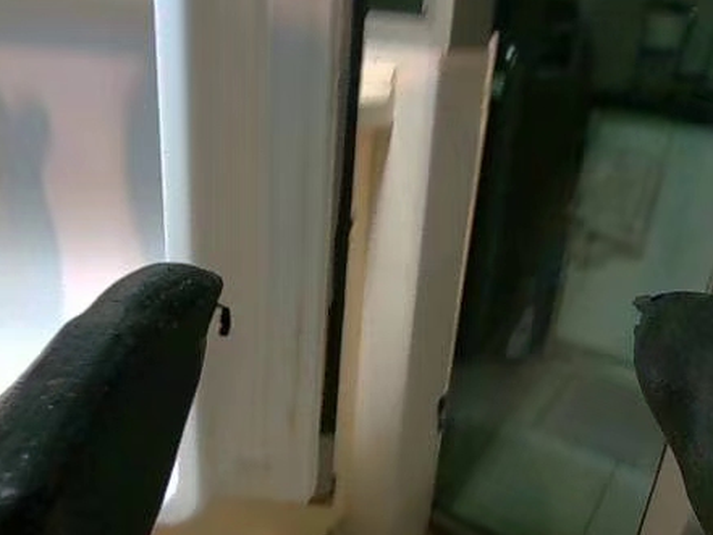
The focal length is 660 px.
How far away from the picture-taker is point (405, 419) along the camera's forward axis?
892mm

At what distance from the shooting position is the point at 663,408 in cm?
9.1

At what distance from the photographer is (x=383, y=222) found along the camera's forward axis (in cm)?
83.1

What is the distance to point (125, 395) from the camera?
70 mm

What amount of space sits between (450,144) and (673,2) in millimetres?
347

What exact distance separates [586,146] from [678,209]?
15.1 centimetres

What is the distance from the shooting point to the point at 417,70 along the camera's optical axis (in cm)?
76.1

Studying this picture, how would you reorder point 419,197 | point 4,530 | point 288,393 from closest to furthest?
point 4,530
point 288,393
point 419,197

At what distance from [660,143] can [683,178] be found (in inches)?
2.20

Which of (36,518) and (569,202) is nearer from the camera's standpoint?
(36,518)

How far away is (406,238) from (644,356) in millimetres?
729

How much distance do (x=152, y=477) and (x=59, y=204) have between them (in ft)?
0.79

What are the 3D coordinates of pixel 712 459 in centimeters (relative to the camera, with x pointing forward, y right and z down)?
(7.7, 4.2, 2.3)

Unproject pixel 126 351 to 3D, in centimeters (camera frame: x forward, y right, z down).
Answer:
(7.2, -2.5, 0.9)

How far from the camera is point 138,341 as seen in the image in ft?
0.24

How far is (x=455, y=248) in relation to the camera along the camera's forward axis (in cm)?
87.0

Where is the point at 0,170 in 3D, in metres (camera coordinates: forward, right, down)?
(0.286, -0.154, -0.042)

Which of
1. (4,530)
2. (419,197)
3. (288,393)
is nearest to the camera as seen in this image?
(4,530)

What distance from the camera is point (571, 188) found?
94.6cm

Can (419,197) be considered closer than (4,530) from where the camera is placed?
No

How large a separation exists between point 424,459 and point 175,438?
0.93 m

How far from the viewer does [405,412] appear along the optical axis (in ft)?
2.92
